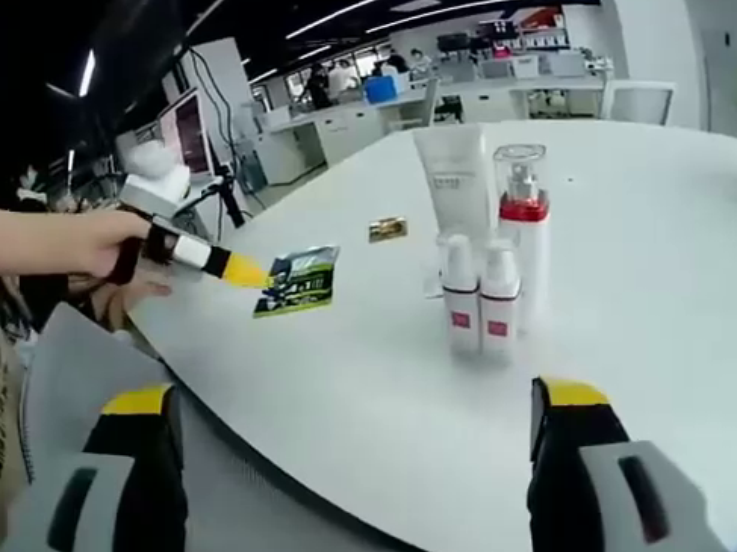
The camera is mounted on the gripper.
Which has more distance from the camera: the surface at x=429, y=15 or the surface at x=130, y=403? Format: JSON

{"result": "surface at x=429, y=15"}

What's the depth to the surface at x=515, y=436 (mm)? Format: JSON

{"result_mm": 199}

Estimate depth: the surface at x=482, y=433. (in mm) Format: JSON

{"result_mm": 211}

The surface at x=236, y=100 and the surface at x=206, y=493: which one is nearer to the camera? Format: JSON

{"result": "surface at x=206, y=493"}

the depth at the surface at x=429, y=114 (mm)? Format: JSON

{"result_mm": 2018}

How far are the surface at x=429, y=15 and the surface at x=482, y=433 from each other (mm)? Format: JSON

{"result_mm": 5876}

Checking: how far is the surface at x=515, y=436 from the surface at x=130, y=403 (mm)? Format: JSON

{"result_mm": 236}

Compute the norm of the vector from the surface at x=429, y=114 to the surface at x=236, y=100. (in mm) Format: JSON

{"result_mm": 3038}

